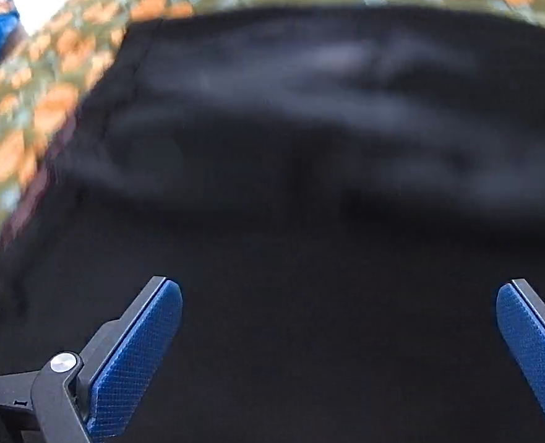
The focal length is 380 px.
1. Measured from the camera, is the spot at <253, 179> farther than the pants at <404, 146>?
yes
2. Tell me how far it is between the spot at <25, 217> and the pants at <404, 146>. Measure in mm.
about 230 millimetres
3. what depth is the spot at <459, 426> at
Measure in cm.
about 11.1 centimetres
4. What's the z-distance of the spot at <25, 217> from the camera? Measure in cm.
about 21.4 centimetres
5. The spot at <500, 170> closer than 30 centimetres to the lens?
yes
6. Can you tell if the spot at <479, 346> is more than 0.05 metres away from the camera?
yes
